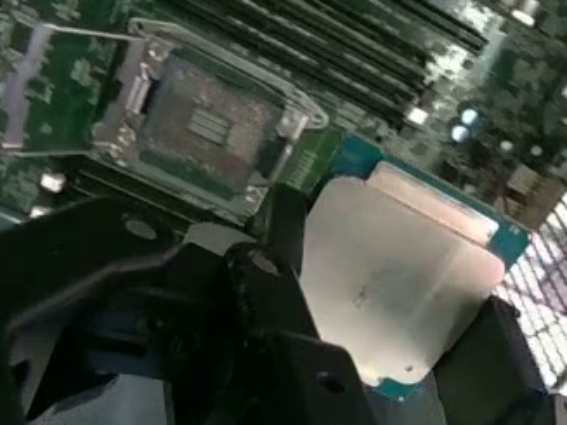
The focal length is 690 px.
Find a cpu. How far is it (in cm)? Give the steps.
Position in the image: (403, 276)
Opposite edges: (312, 206), (467, 323)
Apparent size = sqrt((467 - 312)^2 + (323 - 206)^2) = 194 px
Actual size: about 4.2 cm
Distance = focal length * actual size / apparent size = 690 * 4.2 / 194 = 14.9 cm
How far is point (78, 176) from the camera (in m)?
0.355
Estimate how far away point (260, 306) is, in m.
0.097
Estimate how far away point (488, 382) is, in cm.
13.5
